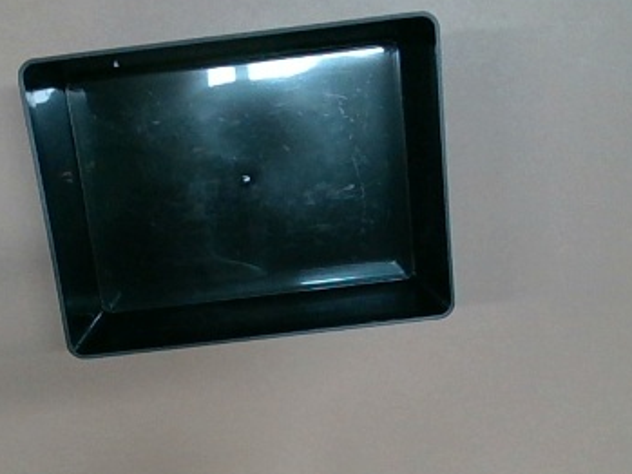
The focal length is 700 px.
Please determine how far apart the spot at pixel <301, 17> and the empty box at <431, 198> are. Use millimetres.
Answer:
194
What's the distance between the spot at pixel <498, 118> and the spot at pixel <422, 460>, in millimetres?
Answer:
337
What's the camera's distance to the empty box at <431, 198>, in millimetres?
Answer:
600
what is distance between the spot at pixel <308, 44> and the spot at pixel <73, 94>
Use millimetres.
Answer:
212
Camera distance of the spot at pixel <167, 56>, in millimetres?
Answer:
571
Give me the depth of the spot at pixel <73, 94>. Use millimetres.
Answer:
613
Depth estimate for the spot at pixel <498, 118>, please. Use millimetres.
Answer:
649
